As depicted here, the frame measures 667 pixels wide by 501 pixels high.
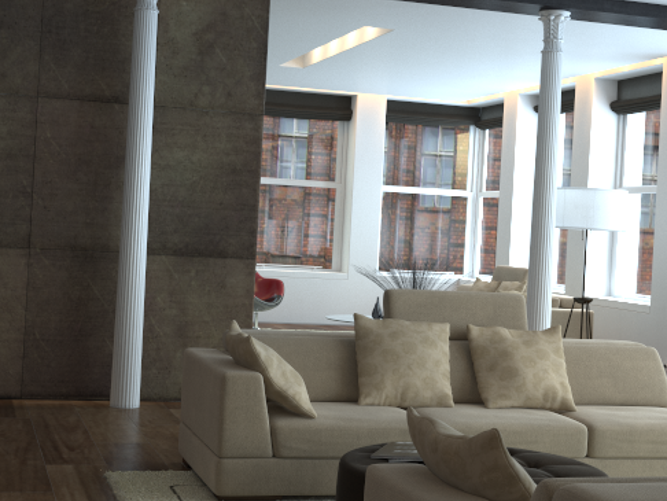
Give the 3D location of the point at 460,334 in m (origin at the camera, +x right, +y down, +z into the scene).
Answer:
(0.66, 0.44, 6.36)

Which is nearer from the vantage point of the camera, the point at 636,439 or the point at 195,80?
the point at 636,439

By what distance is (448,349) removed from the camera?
617 centimetres

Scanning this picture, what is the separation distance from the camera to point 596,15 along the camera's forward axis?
8855mm

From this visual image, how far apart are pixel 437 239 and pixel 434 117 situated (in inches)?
64.8

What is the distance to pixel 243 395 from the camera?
210 inches

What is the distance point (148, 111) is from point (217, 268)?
1.20 m

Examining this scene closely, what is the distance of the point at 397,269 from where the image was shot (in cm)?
1481

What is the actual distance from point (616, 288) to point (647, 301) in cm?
62

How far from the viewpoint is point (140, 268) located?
26.0 ft

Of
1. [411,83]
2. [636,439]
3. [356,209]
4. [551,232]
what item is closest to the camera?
[636,439]

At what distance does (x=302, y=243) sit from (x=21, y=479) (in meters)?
10.4

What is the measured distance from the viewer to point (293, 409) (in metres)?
5.46

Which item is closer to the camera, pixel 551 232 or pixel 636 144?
pixel 551 232

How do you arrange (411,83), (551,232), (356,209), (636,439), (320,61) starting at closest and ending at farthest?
(636,439)
(551,232)
(320,61)
(411,83)
(356,209)

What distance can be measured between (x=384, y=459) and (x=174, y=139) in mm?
4072

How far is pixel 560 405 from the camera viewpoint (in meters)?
6.13

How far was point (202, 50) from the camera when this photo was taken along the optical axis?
27.3ft

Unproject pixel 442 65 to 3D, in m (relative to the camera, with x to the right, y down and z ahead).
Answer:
(1.13, -1.92, 12.59)

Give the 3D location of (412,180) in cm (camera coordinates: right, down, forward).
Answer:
(106, -94, 1639)

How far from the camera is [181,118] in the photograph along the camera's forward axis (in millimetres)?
8285

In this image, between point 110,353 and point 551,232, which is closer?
point 110,353

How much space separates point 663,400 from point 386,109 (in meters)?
10.0
